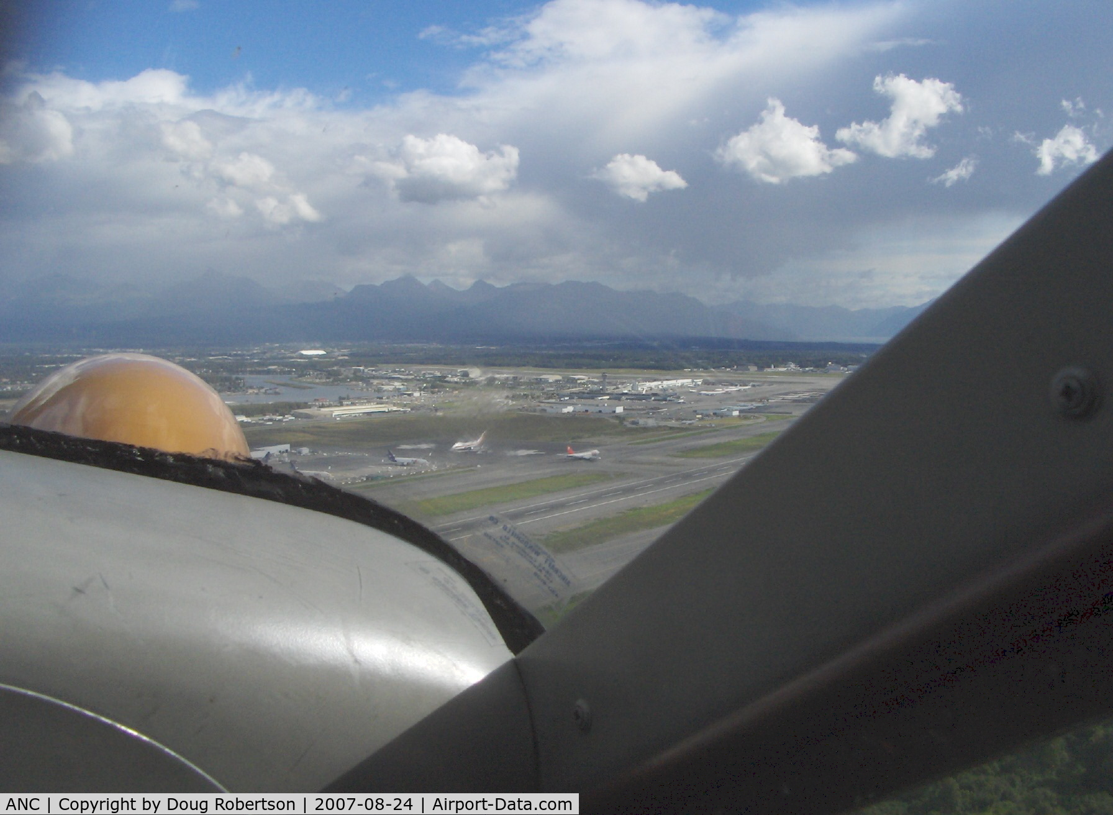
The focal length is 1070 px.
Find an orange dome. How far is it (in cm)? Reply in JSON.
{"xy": [133, 405], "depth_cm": 44.7}
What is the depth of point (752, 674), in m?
0.308
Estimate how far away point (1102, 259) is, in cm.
26.1
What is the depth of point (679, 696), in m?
0.324
